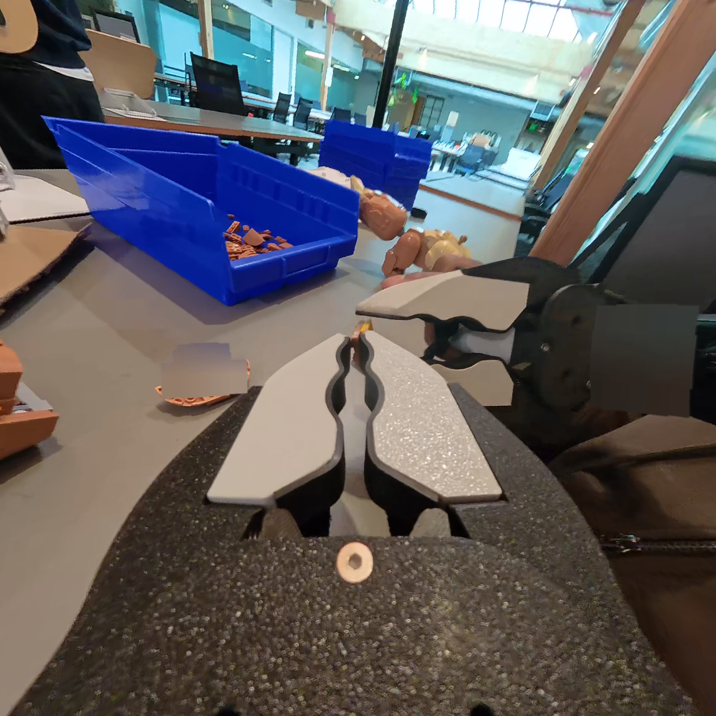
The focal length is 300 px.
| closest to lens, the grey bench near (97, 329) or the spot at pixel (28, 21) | the grey bench near (97, 329) |
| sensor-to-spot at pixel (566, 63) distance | 485.3 cm |
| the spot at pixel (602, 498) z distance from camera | 19.1 cm |
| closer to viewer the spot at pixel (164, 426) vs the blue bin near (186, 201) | the spot at pixel (164, 426) |
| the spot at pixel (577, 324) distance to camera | 16.7 cm |
